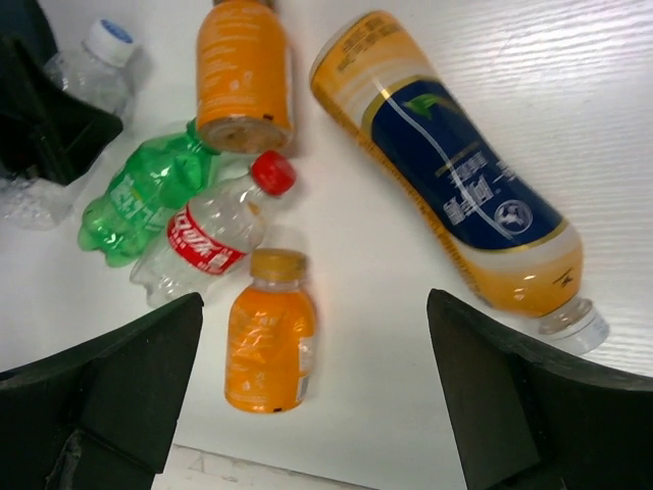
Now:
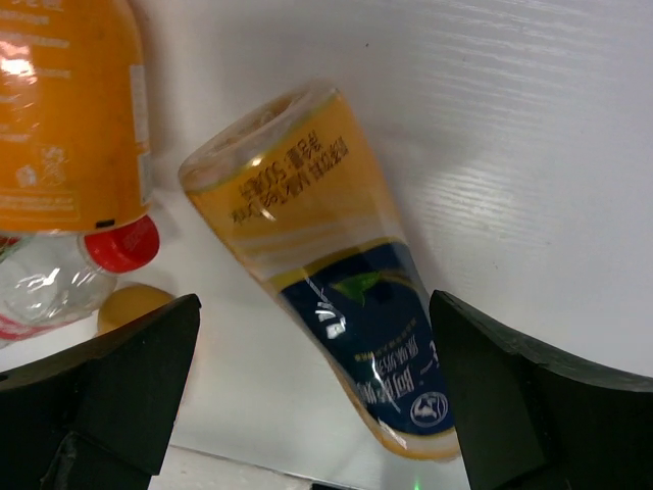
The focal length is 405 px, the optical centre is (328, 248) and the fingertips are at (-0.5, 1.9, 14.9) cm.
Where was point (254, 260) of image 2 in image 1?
[352, 102]
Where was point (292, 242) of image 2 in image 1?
[375, 74]
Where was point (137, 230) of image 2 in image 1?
[282, 163]
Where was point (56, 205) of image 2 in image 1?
[245, 100]
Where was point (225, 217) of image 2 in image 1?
[334, 72]
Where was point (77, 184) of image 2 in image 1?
[256, 89]
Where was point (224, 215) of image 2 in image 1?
[334, 71]
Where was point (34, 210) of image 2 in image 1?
[235, 103]
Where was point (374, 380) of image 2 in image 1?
[457, 191]
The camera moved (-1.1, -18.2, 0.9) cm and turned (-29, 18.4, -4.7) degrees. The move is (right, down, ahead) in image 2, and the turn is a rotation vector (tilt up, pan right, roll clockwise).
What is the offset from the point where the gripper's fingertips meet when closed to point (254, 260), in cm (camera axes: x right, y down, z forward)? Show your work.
Match in image 1: (352, 102)
Lens distortion: small
With the camera's turn undone = (352, 102) rotated by (29, -18.4, 4.7) degrees = (227, -232)
Disparity in y = -232 - 260 = -492 px
Pixels from centre = -232 - 248 = -480 px
Depth = (focal length · move down - pixels from centre · move ahead) / disparity = (405 · (-18.2) - (-480) · 0.9) / (-492) = (-7371 - (-432)) / (-492) = -6939 / (-492) = 14.1 cm
Right of the camera = (x - centre x) · depth / focal length = (254 - 328) · 14.1 / 405 = -2.6 cm
Down from the camera = (y - centre y) · depth / focal length = (260 - 248) · 14.1 / 405 = 0.4 cm
Offset = (right, down, depth) - fingertips = (-2.6, 0.4, 14.1) - (-0.5, 1.9, 14.9) = (-2.1, -1.5, -0.8) cm
If I closed now, would that point be between the fingertips? maybe
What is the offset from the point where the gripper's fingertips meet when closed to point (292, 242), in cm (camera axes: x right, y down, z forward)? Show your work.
Match in image 1: (375, 74)
Lens distortion: small
With the camera's turn undone = (375, 74) rotated by (29, -18.4, 4.7) degrees = (264, -279)
Disparity in y = -279 - 242 = -521 px
Pixels from centre = -279 - 248 = -527 px
Depth = (focal length · move down - pixels from centre · move ahead) / disparity = (405 · (-18.2) - (-527) · 0.9) / (-521) = (-7371 - (-474.3)) / (-521) = -6896.7 / (-521) = 13.2 cm
Right of the camera = (x - centre x) · depth / focal length = (292 - 328) · 13.2 / 405 = -1.2 cm
Down from the camera = (y - centre y) · depth / focal length = (242 - 248) · 13.2 / 405 = -0.2 cm
Offset = (right, down, depth) - fingertips = (-1.2, -0.2, 13.2) - (-0.5, 1.9, 14.9) = (-0.7, -2.1, -1.7) cm
If I closed now, would that point be between the fingertips? no
